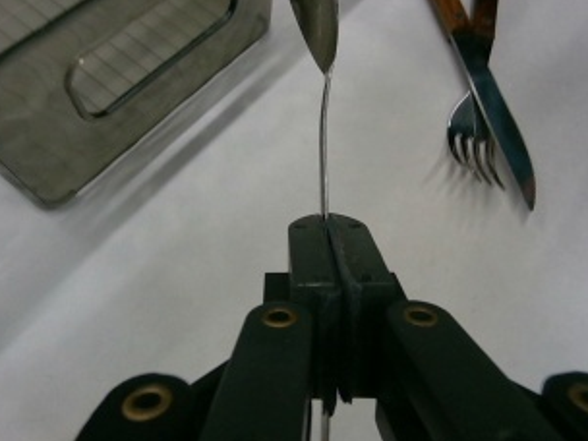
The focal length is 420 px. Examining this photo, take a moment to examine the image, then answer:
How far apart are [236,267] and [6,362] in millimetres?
91

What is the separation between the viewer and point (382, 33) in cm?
23.6

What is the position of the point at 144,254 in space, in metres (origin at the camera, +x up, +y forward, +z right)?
(-0.014, 0.173, -0.062)

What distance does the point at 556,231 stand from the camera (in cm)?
19.8

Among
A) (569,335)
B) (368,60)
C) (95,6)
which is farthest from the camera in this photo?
(368,60)

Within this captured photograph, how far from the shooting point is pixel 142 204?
0.18 meters

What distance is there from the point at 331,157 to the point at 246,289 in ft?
0.25

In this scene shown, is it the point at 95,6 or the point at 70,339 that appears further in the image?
the point at 70,339

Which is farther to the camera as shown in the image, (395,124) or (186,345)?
(395,124)

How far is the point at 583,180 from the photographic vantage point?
211 millimetres

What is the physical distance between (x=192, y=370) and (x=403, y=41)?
0.20m

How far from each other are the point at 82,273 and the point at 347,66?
6.46 inches

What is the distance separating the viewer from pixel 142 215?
0.589 feet

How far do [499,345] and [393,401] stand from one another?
0.412 ft

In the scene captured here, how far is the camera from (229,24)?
18.9cm

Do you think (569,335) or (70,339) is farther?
(569,335)

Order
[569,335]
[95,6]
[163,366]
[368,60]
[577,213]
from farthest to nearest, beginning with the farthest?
1. [368,60]
2. [577,213]
3. [569,335]
4. [163,366]
5. [95,6]

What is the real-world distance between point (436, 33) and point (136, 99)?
0.566ft

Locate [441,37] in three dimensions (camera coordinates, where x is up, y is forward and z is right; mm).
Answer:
(105, 240, 85)

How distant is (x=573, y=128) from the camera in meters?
0.22

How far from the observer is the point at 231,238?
7.08 inches

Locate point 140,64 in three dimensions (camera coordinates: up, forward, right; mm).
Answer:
(60, 161, -60)

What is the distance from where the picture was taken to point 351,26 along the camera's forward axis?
23.6 cm
